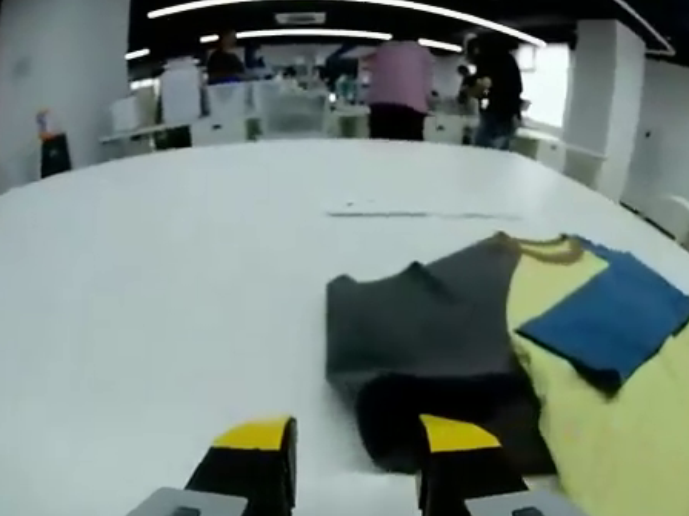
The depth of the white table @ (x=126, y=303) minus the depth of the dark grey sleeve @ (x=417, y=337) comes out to 32 mm.
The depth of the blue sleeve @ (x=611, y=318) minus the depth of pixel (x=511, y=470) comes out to 151 mm.
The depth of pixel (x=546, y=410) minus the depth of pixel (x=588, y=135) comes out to -3070 mm.
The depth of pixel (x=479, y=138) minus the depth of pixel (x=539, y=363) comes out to 1997 mm.
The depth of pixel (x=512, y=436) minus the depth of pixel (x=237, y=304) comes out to -101 mm.
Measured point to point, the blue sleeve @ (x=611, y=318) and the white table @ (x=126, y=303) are 417 mm apart.
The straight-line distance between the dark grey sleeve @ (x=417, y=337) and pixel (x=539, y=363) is 83 mm.
